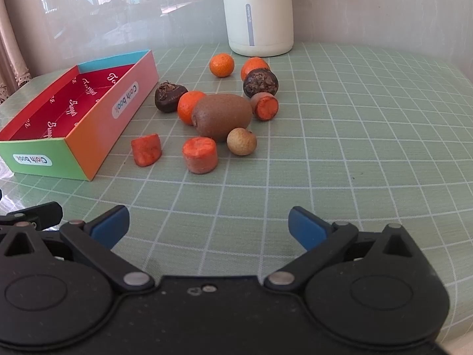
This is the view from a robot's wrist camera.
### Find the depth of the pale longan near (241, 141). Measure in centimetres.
22.0

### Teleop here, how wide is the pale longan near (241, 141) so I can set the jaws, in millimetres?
28

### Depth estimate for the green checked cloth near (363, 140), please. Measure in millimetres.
223

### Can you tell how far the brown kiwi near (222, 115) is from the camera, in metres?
0.230

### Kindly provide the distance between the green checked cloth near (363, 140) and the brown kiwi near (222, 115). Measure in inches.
6.0

